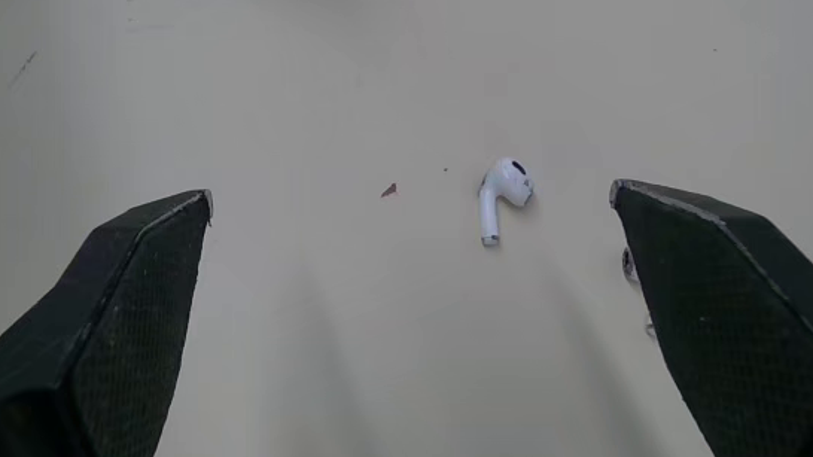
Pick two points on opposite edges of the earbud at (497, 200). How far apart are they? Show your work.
Real size: about 2.5 cm
Endpoints: (480, 224), (522, 167)
Apparent size = sqrt((522 - 480)^2 + (224 - 167)^2) = 71 px
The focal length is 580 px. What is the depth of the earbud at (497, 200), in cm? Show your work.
Distance from the camera = focal length * real size / apparent size = 580 * 2.5 / 71 = 20.4 cm
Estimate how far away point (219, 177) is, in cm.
20.8
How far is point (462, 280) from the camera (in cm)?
19.2
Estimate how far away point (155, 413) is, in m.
0.075
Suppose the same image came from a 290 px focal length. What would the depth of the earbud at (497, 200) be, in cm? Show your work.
Distance from the camera = focal length * real size / apparent size = 290 * 2.5 / 71 = 10.2 cm
